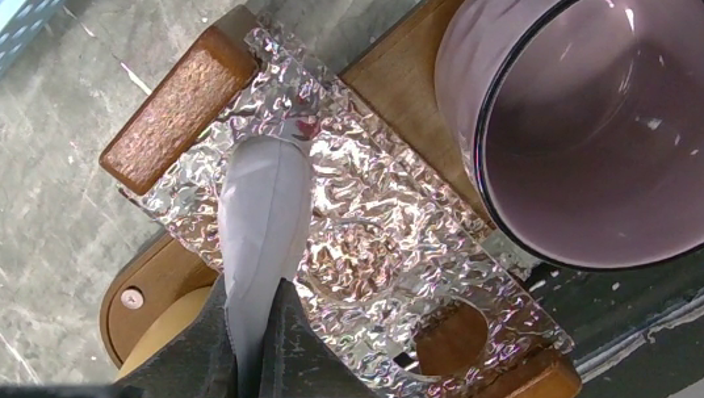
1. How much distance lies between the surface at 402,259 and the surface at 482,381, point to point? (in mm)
66 millimeters.
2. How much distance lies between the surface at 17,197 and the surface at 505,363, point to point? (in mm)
250 millimeters.
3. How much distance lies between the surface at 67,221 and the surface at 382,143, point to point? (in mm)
190 millimeters.
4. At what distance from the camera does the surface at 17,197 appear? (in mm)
279 millimeters.
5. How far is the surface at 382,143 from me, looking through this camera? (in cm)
19.1 centimeters.
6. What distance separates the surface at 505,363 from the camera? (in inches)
9.0 inches.
